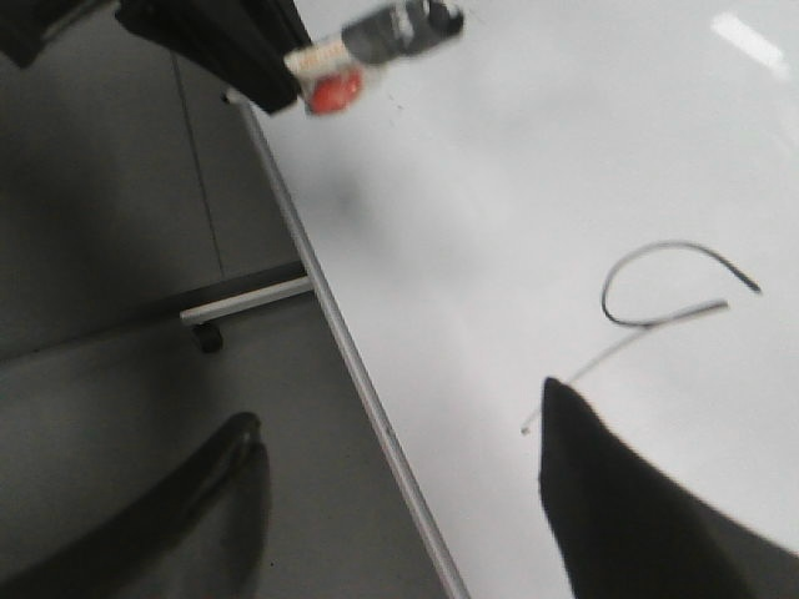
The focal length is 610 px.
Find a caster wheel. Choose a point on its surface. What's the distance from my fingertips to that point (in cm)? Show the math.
Where the fingertips would meet: at (411, 453), depth ≈ 11.7 cm
Caster wheel: at (209, 340), depth ≈ 133.0 cm
Forward = object depth − fingertip depth = 133.0 − 11.7 = 121.3 cm
Right of the fingertips ≈ -40.5 cm
Down from the fingertips ≈ 8.6 cm
Distance = √(forward² + right² + down²) = √(121.3² + (-40.5)² + 8.6²) = 128.2 cm
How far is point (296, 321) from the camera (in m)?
1.392
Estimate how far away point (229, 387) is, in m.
1.283
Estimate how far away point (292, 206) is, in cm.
60.7
